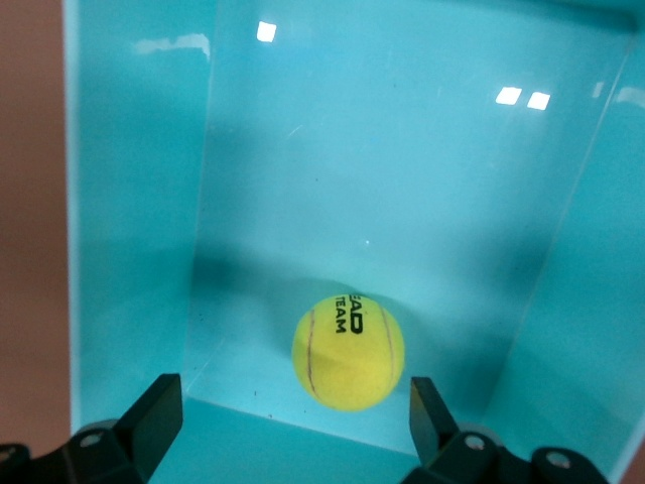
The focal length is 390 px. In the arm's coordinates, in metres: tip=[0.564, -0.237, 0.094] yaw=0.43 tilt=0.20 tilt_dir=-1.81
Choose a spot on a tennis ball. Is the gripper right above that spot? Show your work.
Tennis ball: pixel (348, 353)
Spot straight below the gripper: (313, 334)
Offset right in the picture: about 0.018 m
Offset up in the picture: about -0.006 m
Picture right, in the arm's axes = (cos(yaw), sin(yaw)) = (cos(0.43), sin(0.43)) = (0.909, 0.417)
Picture up, in the arm's axes = (-sin(yaw), cos(yaw)) = (-0.417, 0.909)
Move = offset right * picture right + offset up * picture up = 0.018 * (0.909, 0.417) + (-0.006) * (-0.417, 0.909) = (0.019, 0.002) m
Goal = tip + move = (0.564, -0.237) + (0.019, 0.002) = (0.583, -0.235) m
Length of the move = sqrt(0.019^2 + 0.002^2) = 0.019 m
Lined up (within 0.02 m)? 0.019 < 0.02, so yes
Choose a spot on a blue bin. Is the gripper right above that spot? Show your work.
Blue bin: pixel (131, 202)
Spot straight below the gripper: (313, 334)
Offset right in the picture: about -0.082 m
Offset up in the picture: about 0.073 m
Picture right, in the arm's axes = (cos(yaw), sin(yaw)) = (cos(0.43), sin(0.43)) = (0.909, 0.417)
Picture up, in the arm's axes = (-sin(yaw), cos(yaw)) = (-0.417, 0.909)
Move = offset right * picture right + offset up * picture up = -0.082 * (0.909, 0.417) + 0.073 * (-0.417, 0.909) = (-0.105, 0.032) m
Goal = tip + move = (0.564, -0.237) + (-0.105, 0.032) = (0.459, -0.205) m
Length of the move = sqrt((-0.105)^2 + 0.032^2) = 0.110 m
Lined up (within 0.02 m)? 0.110 >= 0.02, so no
